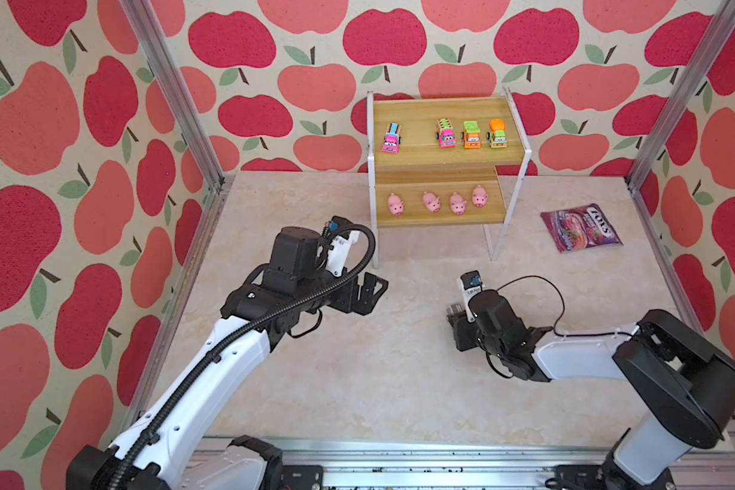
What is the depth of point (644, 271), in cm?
104.4
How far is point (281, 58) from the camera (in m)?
0.999
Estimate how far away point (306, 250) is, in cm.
61.3
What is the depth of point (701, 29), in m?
0.943
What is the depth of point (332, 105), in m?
1.092
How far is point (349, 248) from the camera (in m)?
0.710
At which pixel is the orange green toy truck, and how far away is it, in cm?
(496, 133), 80.8 cm
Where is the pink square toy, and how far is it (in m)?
(431, 202), 0.934 m
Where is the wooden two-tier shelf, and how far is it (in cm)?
(432, 161), 80.1 cm
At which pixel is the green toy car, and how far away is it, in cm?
(472, 140), 80.8 cm
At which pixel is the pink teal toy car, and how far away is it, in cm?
(391, 143), 79.9 cm
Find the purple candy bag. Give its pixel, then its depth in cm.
(579, 227), 108.9 cm
